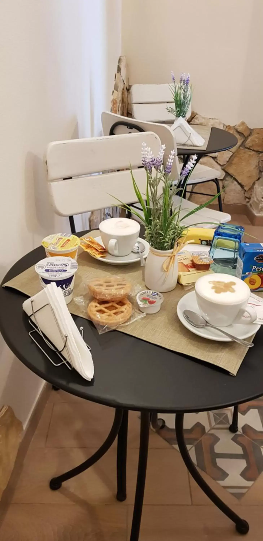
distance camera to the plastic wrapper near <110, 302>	38.3 inches
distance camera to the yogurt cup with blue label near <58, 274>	37.4 inches
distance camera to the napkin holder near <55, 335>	34.4 inches
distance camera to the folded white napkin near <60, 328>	33.2 inches
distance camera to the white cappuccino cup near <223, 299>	34.5 inches
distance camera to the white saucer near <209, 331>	35.4 inches
